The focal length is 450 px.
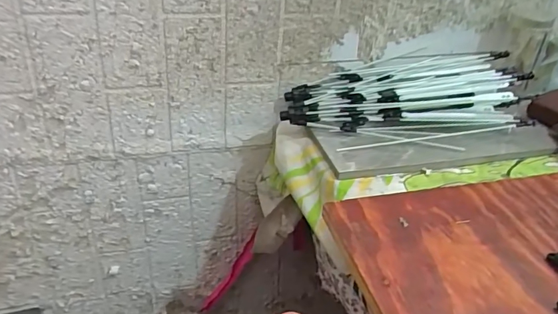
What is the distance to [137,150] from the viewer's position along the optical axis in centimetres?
64.2

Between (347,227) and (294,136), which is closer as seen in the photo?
(347,227)

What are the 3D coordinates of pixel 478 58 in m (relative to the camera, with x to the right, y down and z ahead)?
(0.290, -0.143, 0.658)

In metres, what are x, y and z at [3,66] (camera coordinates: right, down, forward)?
(-0.328, -0.108, 0.539)

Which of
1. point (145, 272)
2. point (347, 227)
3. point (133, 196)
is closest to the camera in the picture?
point (347, 227)

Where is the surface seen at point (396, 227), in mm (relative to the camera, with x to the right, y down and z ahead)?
(110, 67, 424)

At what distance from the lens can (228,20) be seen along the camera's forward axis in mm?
579

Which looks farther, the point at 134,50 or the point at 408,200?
the point at 134,50

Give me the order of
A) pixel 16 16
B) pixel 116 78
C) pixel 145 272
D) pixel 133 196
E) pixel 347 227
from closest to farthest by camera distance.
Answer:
pixel 347 227 < pixel 16 16 < pixel 116 78 < pixel 133 196 < pixel 145 272

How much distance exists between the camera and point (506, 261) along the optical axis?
1.276 feet

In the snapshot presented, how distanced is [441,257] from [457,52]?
1.355ft

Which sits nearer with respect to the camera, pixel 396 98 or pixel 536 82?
pixel 396 98

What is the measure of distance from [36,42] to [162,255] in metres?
0.387

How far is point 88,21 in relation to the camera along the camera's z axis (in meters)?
0.535

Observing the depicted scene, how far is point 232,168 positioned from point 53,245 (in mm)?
296

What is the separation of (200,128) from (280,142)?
0.126 meters

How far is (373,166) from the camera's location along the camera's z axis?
0.528 m

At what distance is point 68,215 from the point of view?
26.26 inches

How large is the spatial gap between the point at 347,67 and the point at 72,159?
405 mm

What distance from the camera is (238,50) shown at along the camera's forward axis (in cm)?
60.6

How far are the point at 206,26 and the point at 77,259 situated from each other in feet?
1.383

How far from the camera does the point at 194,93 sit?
0.621 metres

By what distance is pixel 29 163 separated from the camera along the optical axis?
0.609m
